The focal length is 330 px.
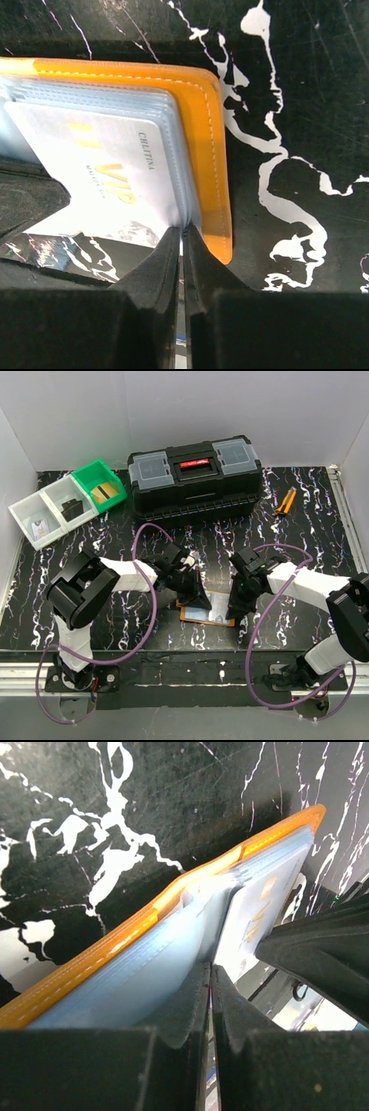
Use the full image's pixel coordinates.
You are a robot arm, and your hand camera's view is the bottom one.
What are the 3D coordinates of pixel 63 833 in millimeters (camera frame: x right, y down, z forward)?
(-26, -20, 73)

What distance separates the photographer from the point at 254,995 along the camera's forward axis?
0.294 meters

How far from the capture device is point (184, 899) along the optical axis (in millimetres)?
107

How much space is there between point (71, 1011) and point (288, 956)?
0.407ft

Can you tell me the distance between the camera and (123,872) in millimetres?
93

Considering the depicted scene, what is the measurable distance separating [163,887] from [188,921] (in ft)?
0.045

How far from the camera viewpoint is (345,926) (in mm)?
150

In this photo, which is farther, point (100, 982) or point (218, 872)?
point (218, 872)

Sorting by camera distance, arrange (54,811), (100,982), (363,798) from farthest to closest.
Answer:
(363,798) > (100,982) > (54,811)

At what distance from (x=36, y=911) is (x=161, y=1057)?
55 mm

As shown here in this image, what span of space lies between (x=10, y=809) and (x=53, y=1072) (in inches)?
2.01

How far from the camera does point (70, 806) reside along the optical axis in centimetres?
7.1

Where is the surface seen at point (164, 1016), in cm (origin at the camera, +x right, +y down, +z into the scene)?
(-0.5, 2.3, 8.7)

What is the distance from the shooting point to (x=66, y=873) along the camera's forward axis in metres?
0.080

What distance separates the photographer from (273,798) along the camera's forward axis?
0.128 metres

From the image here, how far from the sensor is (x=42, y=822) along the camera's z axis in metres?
0.069

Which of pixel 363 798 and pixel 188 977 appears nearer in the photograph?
pixel 188 977
